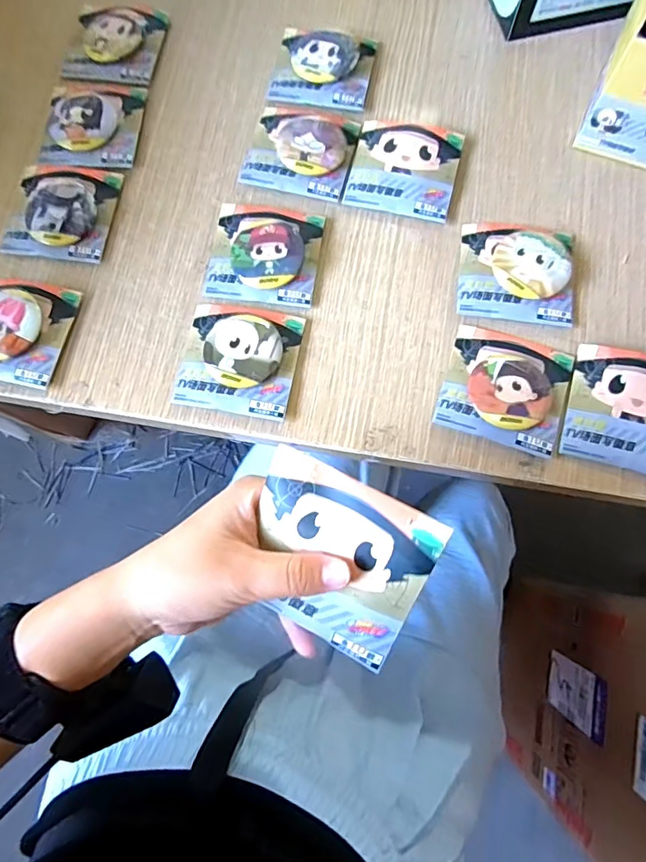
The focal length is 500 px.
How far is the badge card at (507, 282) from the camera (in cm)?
37.6
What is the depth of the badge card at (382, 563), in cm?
22.9
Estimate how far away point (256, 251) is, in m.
0.378
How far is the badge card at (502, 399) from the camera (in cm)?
35.4
